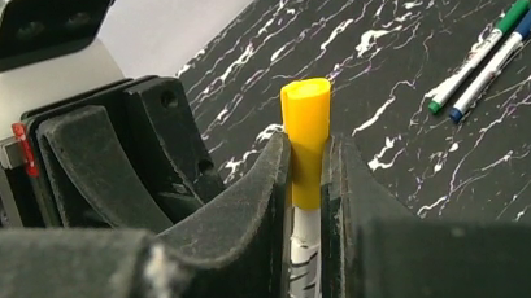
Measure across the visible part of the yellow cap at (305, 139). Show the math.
Real span ≈ 3.9 cm
Endpoints: (305, 80), (305, 209)
Span in the image = 209 - 80 = 129 px
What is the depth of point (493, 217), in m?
0.369
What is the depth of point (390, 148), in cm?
45.6
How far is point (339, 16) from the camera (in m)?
0.625
